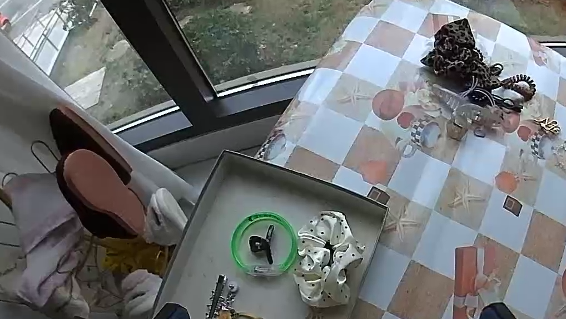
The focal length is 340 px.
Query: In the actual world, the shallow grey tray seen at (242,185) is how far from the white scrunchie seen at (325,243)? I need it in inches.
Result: 5.2 inches
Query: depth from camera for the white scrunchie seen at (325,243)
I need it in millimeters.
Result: 375 millimeters
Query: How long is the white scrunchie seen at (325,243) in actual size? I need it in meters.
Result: 0.104 meters
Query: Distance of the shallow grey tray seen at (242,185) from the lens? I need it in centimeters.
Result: 41.9 centimeters
